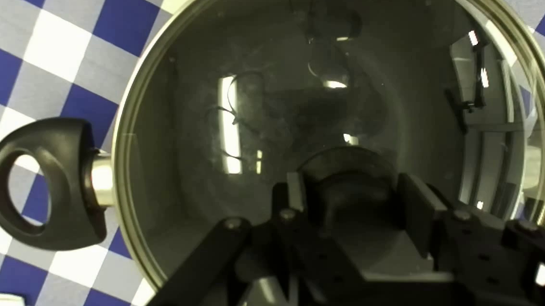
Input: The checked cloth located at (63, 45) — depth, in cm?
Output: 29.4cm.
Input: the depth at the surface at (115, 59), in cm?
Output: 29.7cm.
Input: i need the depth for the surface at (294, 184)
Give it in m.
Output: 0.151m.
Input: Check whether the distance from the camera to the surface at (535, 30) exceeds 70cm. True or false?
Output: False.
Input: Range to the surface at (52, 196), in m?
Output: 0.217m.
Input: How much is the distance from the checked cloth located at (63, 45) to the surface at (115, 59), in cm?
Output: 4.2cm.
